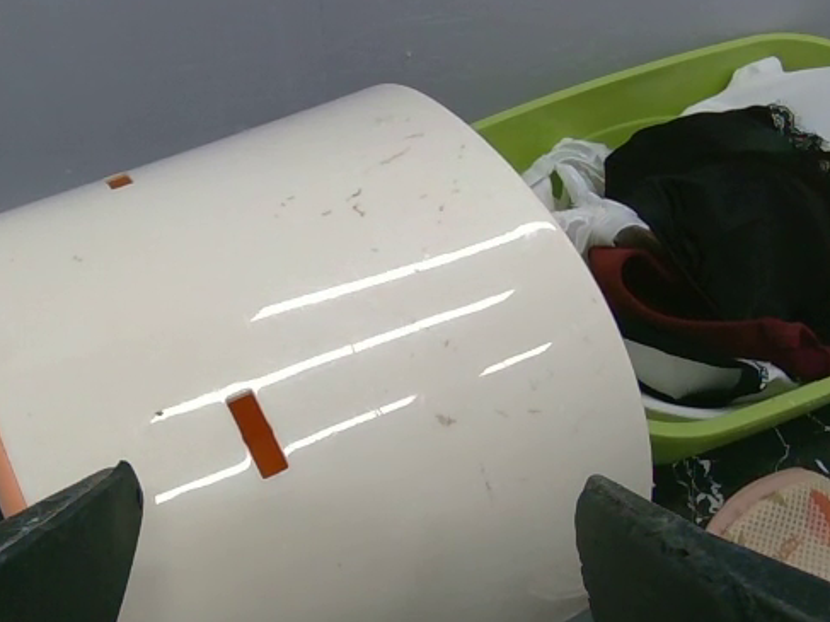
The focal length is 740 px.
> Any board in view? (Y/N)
N
